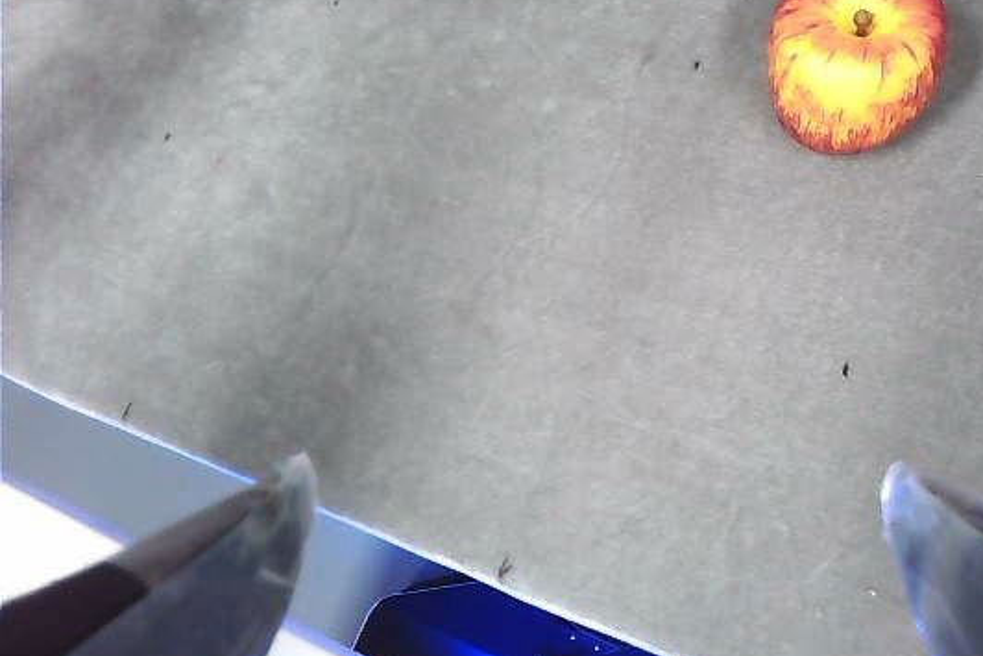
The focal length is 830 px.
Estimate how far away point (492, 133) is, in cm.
41.5
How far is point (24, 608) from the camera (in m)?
0.084
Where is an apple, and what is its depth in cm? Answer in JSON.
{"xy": [858, 47], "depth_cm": 30.9}
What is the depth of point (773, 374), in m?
0.344
